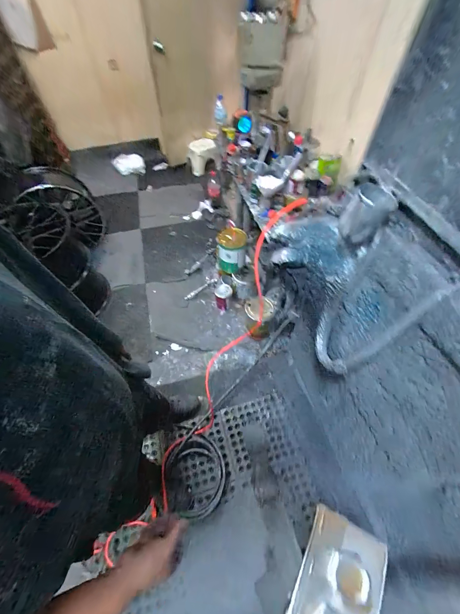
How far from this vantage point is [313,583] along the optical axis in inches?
17.78

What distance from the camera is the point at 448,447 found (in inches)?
22.73

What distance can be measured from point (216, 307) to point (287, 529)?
1135 mm

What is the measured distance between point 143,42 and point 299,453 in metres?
2.229

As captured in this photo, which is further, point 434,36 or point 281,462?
point 281,462

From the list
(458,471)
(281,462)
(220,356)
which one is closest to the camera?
(458,471)

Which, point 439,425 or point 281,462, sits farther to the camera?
point 281,462

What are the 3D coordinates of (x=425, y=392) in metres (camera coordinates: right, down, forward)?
(0.452, 0.197, 0.594)

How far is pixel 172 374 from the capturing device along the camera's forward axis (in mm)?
1386

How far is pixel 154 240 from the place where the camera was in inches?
73.69

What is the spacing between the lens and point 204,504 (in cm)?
104.8

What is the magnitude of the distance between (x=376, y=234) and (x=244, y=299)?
3.177 ft

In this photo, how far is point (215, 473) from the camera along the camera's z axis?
111.9 cm

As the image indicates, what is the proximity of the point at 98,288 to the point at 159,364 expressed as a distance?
0.663m

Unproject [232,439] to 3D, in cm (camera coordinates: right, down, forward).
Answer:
(1.0, 61.5, 119.7)

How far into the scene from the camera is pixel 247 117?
4.926 ft

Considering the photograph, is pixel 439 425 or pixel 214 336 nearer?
pixel 439 425

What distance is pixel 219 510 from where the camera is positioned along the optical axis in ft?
3.432

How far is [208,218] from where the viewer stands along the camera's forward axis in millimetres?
2093

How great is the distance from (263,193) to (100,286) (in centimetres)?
113.9

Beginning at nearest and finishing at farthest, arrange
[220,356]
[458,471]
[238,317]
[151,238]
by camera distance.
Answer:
[458,471], [220,356], [238,317], [151,238]

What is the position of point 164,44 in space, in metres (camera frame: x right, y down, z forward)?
(-0.361, -1.441, 1.408)

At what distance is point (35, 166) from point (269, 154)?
55.75 inches
